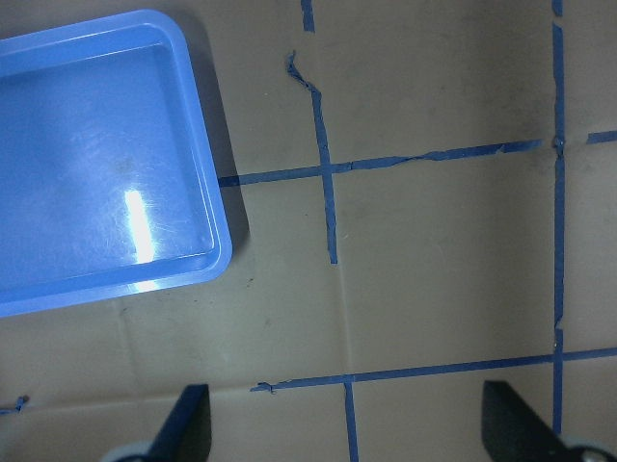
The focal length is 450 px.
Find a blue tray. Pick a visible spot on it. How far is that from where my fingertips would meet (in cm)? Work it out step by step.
Where the fingertips would meet: pixel (344, 395), depth: about 16.0 cm
Blue tray: pixel (112, 212), depth: about 47.5 cm
Ahead = object depth - fingertip depth = 47.5 - 16.0 = 31.5 cm
Right of the fingertips: about -22.6 cm
Down from the fingertips: about -7.7 cm
Total distance = sqrt(ahead^2 + right^2 + down^2) = sqrt(31.5^2 + (-22.6)^2 + (-7.7)^2) = 39.5 cm
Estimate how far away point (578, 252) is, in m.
0.48
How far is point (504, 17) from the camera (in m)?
0.43
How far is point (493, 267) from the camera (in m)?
0.48
